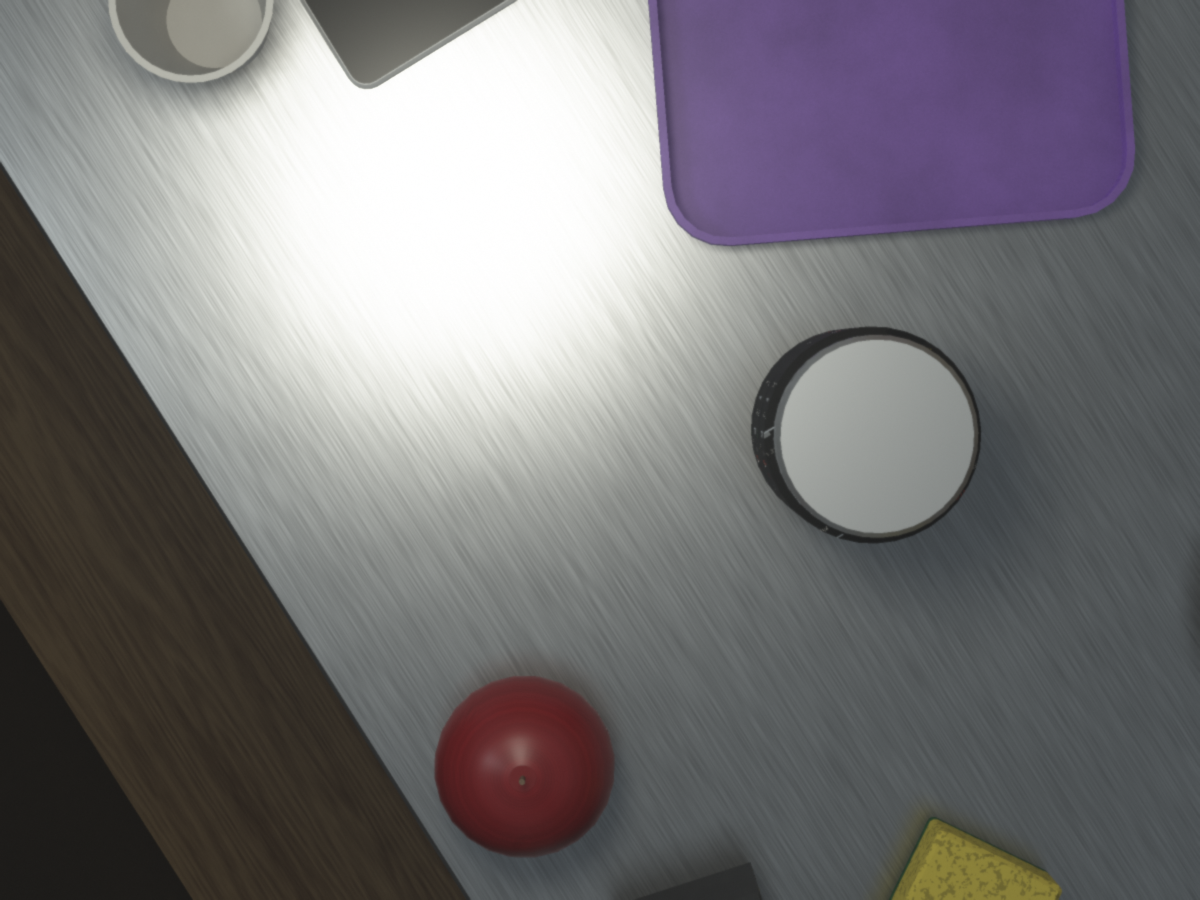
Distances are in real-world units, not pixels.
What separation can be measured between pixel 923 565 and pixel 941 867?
13.5 centimetres

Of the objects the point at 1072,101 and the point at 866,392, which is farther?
the point at 1072,101

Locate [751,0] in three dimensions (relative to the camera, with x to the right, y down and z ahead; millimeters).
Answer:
(67, -200, 1305)

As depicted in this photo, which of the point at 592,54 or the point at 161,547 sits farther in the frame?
the point at 161,547

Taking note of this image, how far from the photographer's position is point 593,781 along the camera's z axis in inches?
49.54

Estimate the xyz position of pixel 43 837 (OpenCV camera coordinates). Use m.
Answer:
(-0.363, 0.253, 1.919)

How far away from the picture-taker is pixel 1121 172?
130.2cm

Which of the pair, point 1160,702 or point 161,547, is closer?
point 1160,702

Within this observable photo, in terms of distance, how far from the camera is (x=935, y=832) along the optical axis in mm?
1287

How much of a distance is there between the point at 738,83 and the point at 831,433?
0.655ft

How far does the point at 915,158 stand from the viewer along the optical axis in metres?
1.307

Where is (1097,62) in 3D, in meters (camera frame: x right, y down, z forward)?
(0.221, -0.172, 1.306)

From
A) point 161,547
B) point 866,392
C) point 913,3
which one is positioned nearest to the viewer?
point 866,392

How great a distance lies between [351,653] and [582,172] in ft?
0.783

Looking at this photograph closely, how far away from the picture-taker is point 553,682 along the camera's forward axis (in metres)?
1.279

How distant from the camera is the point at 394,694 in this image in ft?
4.324

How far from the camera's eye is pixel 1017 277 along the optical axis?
4.305 ft

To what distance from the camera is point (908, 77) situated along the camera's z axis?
130.6cm

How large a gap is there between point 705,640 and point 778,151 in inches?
8.69

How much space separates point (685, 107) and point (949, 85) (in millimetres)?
118

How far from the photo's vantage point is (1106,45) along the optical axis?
1306mm

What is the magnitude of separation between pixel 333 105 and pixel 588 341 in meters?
0.155

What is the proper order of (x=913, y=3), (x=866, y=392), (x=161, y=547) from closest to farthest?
(x=866, y=392) → (x=913, y=3) → (x=161, y=547)
